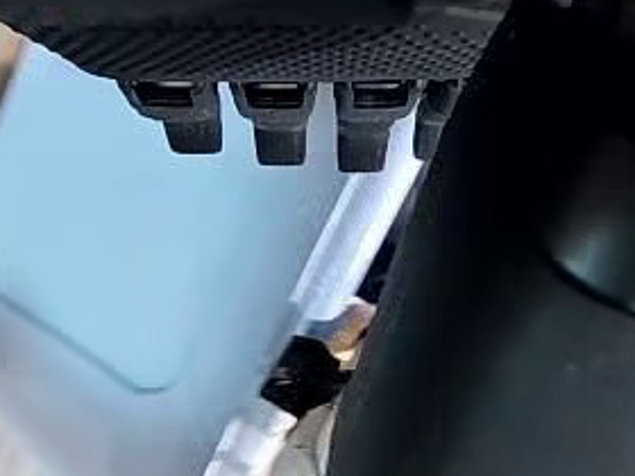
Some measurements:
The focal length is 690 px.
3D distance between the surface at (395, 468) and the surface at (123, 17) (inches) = 2
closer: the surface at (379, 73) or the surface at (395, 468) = surface at (395, 468)
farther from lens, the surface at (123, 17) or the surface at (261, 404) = surface at (261, 404)
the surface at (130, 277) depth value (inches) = 16
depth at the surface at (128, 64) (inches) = 4
